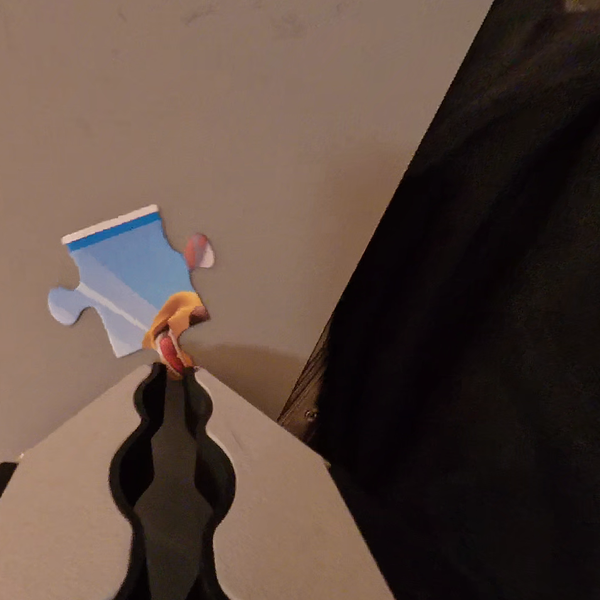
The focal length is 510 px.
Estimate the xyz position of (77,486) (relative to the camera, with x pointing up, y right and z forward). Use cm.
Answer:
(-3.3, -3.9, 7.8)

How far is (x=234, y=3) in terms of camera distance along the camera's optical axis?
0.630 ft

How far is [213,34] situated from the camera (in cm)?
18.6

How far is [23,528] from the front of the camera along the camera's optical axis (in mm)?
67

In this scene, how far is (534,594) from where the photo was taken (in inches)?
6.81

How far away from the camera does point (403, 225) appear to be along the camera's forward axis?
0.758 ft

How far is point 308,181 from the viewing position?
0.619ft

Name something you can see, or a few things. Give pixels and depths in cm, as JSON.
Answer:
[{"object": "grey table", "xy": [167, 45], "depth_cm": 17.7}]

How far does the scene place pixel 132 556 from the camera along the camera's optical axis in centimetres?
6.6

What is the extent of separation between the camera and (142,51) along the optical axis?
0.567ft
